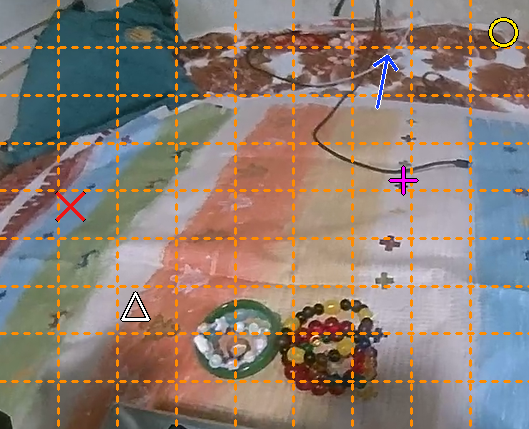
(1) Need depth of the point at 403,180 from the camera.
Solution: Close to 19.8 inches.
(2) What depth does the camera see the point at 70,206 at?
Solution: Approximately 24.3 inches.
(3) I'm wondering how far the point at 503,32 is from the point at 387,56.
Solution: Close to 10.6 inches.
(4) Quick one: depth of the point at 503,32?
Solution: Roughly 31.8 inches from the viewpoint.
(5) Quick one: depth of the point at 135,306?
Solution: Close to 16.0 inches.
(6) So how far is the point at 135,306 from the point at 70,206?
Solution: Close to 11.4 inches.
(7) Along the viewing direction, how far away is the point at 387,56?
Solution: The camera is 33.2 inches from the point at 387,56.
